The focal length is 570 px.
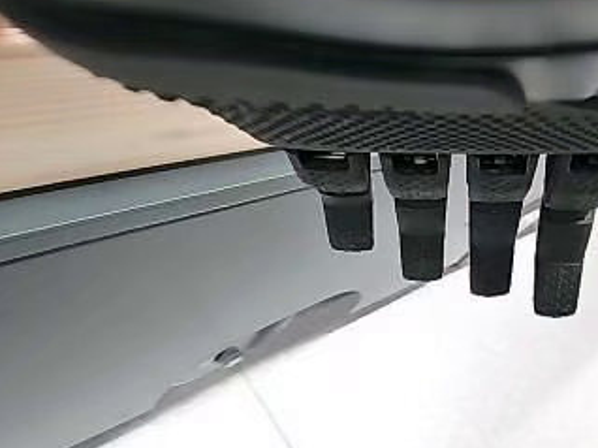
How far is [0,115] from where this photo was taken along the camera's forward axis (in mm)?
203

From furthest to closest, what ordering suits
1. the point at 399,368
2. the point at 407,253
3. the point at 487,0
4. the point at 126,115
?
1. the point at 399,368
2. the point at 126,115
3. the point at 407,253
4. the point at 487,0

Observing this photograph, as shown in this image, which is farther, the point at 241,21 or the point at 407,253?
the point at 407,253

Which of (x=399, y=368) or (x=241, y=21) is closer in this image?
(x=241, y=21)

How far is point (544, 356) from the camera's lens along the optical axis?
0.859m

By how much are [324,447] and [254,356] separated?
13.3 centimetres

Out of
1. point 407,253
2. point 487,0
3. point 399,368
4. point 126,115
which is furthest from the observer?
point 399,368

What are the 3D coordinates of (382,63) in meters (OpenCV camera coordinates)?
(0.008, -0.015, 0.057)

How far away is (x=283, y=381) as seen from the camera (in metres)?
0.679

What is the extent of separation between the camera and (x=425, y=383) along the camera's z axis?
0.742 m

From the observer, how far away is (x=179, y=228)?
300 mm

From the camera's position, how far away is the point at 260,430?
63.7 cm

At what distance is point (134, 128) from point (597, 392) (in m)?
0.889

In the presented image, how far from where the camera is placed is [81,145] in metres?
0.229

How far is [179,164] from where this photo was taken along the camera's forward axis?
272 mm

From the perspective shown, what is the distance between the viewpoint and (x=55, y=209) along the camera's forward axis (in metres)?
0.252

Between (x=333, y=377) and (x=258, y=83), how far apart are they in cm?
67.4

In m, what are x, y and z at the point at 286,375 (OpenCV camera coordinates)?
(-0.016, 0.179, 0.686)

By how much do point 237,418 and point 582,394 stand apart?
57.3 centimetres

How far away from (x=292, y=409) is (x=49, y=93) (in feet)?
1.726

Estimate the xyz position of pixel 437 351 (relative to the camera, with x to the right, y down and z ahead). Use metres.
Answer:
(0.193, 0.178, 0.784)

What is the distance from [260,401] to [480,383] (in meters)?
0.326
